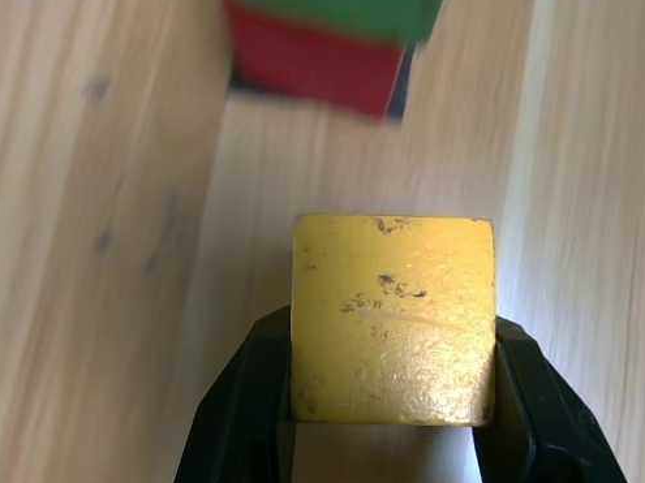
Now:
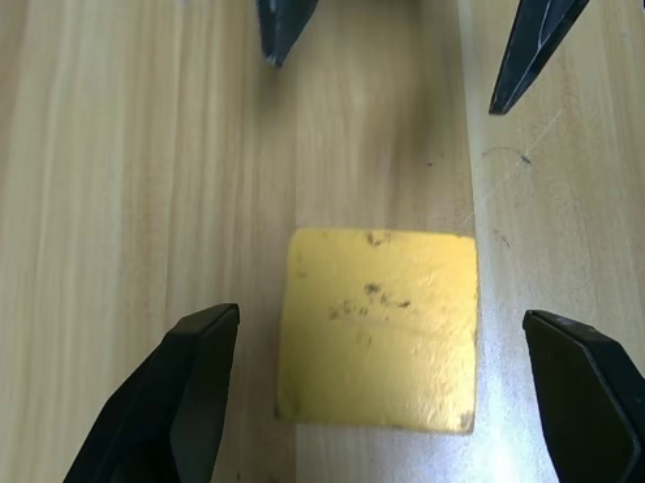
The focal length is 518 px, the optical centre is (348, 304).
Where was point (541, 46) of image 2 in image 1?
moved
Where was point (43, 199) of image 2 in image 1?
out of view
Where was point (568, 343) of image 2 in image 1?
on the gripper
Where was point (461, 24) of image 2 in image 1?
out of view
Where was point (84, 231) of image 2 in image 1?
out of view
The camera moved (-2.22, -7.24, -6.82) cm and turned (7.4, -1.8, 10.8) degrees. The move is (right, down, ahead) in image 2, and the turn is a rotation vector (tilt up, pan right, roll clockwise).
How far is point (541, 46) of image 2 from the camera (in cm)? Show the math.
Match in image 1: it moved, so can't triangulate
Depth ≈ 14.6 cm
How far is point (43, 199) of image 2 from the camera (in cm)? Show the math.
Match in image 1: out of view, so can't triangulate
Depth ≈ 24.0 cm
